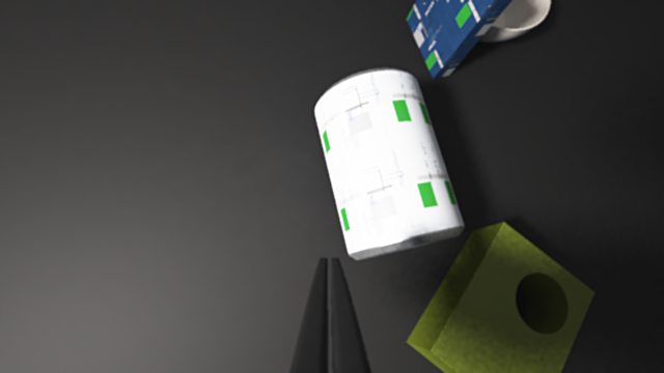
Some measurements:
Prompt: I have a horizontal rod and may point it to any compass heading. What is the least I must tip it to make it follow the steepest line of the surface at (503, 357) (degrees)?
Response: 0°

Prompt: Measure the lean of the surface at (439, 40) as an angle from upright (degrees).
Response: 0°

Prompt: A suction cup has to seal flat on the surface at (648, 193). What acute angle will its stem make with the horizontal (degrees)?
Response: 90°

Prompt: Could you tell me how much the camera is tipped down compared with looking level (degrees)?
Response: 71°

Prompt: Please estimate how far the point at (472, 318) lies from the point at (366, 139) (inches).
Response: 5 inches

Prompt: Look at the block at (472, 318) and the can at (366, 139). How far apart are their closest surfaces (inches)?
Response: 1 inch

